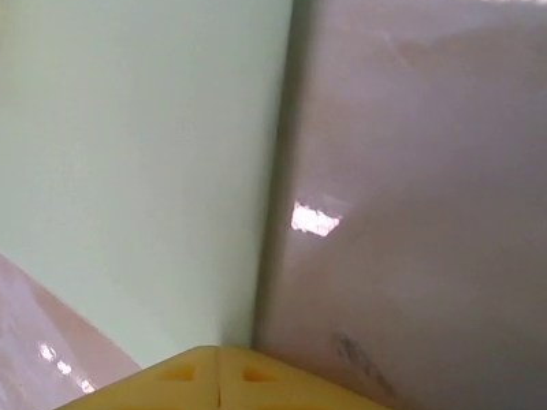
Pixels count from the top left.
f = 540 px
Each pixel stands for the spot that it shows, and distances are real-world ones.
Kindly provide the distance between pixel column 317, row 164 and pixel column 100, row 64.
around 48 mm
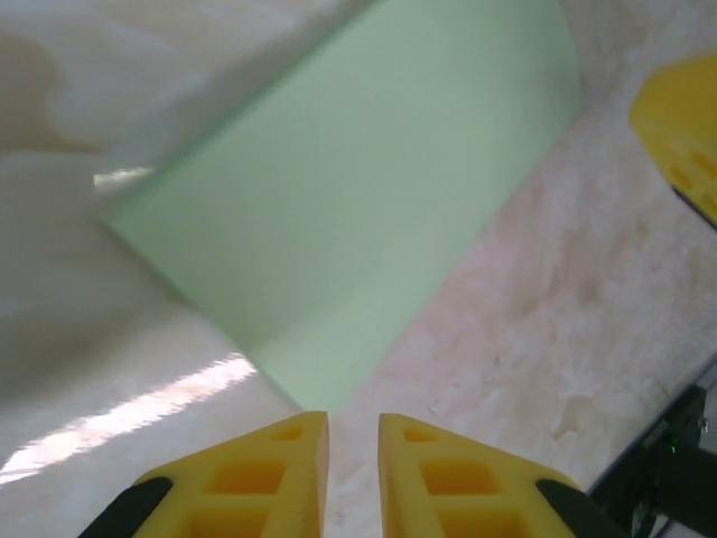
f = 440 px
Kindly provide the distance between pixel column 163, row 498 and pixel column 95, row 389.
around 65 mm
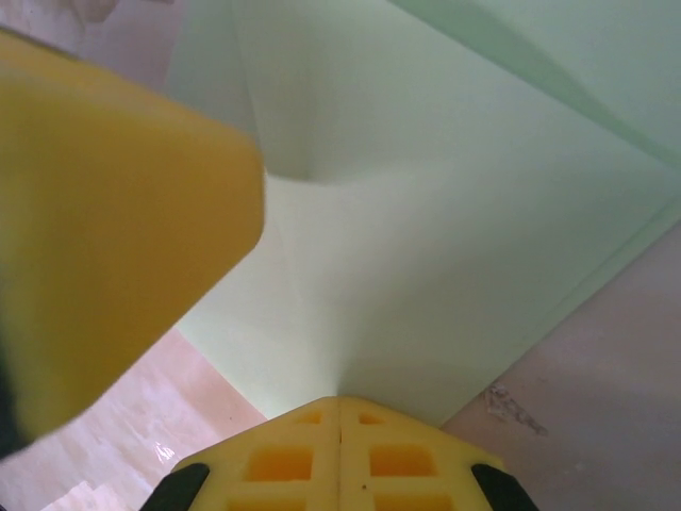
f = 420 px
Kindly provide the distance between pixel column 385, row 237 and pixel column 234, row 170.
around 33 mm
